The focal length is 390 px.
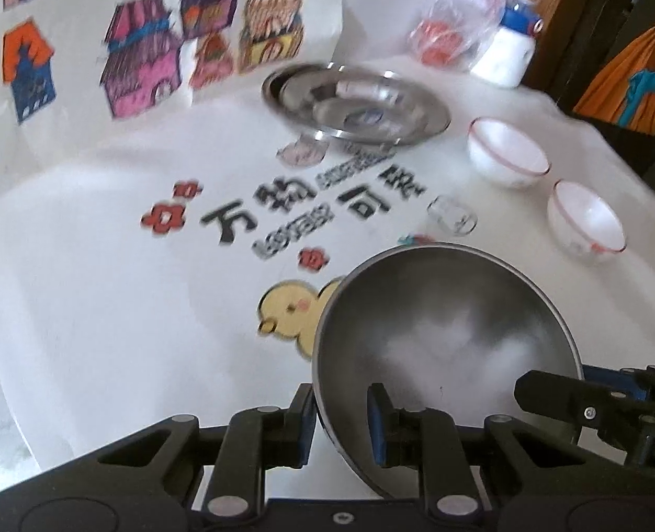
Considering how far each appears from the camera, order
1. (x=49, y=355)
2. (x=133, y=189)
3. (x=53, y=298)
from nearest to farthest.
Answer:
(x=49, y=355)
(x=53, y=298)
(x=133, y=189)

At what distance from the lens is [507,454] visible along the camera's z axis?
0.232 feet

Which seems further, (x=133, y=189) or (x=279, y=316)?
(x=133, y=189)

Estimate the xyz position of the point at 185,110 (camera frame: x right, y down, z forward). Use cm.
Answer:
(-13.7, -15.3, 34.3)

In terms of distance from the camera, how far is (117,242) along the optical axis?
0.236 metres

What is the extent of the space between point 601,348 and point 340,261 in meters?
0.217

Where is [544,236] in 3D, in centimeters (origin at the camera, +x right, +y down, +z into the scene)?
(19.7, -3.0, 31.7)

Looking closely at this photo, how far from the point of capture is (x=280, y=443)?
0.297 ft

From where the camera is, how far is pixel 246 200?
27.8 centimetres

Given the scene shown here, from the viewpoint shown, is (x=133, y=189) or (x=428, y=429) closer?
(x=428, y=429)

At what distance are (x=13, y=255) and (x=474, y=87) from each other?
1.914ft

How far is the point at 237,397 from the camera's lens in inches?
7.45

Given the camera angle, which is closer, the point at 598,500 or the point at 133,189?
the point at 598,500

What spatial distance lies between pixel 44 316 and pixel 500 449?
0.803ft

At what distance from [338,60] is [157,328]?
409 millimetres

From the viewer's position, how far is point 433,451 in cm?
7.5

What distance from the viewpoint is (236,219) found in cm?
26.5

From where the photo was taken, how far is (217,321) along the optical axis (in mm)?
214

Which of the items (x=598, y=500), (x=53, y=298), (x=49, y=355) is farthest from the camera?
(x=53, y=298)

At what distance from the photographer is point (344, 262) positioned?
0.842 feet

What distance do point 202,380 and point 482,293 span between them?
151 mm

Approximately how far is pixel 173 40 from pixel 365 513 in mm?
367

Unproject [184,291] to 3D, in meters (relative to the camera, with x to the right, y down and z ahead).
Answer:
(-0.085, 0.014, 0.223)
